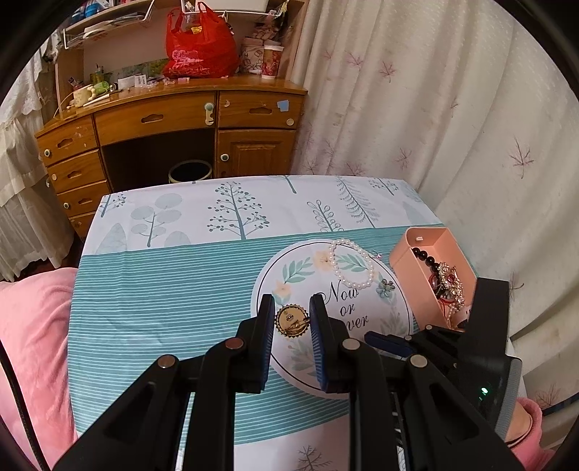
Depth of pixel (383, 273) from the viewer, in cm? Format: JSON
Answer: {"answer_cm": 29.5}
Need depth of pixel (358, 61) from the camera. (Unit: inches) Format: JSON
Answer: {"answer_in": 18.7}
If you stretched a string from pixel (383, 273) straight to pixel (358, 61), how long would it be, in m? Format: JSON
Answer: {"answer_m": 0.627}
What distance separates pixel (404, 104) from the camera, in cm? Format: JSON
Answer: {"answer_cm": 45.4}
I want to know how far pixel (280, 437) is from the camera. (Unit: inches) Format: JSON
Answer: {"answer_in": 5.9}
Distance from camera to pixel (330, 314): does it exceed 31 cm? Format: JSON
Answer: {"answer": false}
